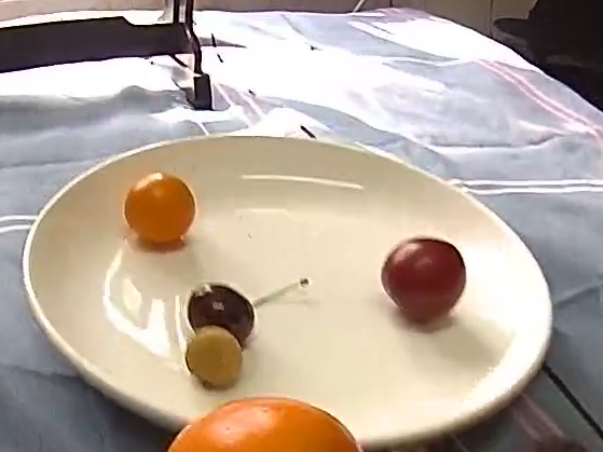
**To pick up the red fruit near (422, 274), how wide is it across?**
I'd put it at 4.1 cm.

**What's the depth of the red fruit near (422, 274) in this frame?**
Roughly 30.7 cm.

